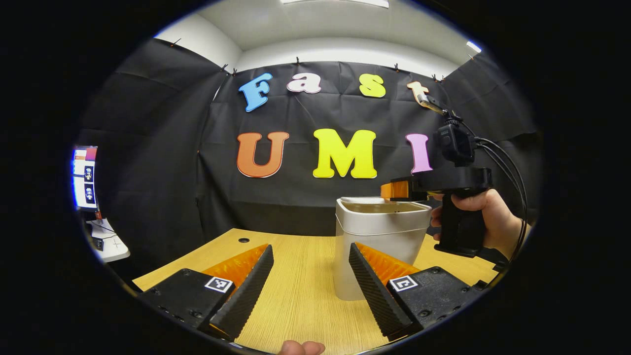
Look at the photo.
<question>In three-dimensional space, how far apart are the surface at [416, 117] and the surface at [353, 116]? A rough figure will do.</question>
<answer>0.45 m.</answer>
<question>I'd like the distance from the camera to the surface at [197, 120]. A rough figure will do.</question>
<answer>0.68 m.</answer>
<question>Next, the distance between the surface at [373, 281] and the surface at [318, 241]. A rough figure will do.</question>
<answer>0.66 m.</answer>
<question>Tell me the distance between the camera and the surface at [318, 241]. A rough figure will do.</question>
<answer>0.69 m.</answer>
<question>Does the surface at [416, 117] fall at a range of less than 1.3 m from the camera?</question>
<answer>Yep.</answer>
